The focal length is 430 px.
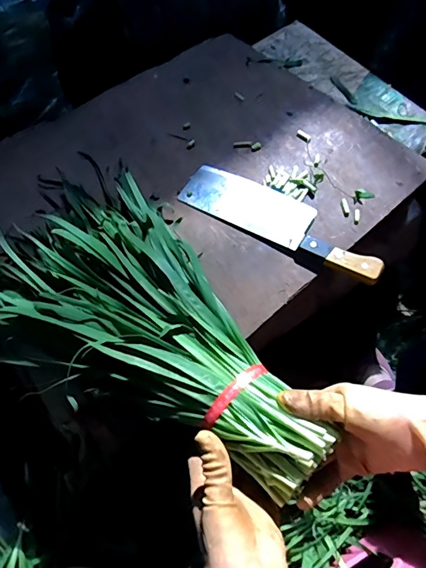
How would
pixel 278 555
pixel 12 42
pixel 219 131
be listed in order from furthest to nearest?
1. pixel 12 42
2. pixel 219 131
3. pixel 278 555

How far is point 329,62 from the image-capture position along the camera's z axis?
2.238ft

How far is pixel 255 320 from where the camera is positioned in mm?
494

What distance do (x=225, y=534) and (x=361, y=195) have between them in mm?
420

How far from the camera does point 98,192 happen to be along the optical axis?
1.921ft

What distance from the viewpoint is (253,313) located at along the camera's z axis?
496 mm

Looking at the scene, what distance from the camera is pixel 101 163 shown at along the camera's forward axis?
611mm

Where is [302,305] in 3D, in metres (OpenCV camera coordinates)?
(0.150, 0.037, 0.724)

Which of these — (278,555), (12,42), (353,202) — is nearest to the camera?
(278,555)

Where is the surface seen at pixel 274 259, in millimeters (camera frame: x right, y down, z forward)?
(75, -30, 526)

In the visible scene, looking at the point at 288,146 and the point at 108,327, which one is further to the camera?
the point at 288,146

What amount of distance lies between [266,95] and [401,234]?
13.26 inches

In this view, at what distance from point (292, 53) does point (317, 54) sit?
3.9cm

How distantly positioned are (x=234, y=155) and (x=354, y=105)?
206 millimetres

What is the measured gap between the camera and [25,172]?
61.4 cm

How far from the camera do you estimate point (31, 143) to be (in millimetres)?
660

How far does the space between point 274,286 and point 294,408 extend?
17.9cm

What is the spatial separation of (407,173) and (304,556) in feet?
1.825

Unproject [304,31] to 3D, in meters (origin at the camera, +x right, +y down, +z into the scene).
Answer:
(0.152, -0.418, 0.715)

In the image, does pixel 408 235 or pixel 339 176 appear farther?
pixel 408 235

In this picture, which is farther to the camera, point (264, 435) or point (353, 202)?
point (353, 202)

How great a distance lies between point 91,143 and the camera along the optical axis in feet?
2.087

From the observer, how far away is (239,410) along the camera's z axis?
0.376 meters
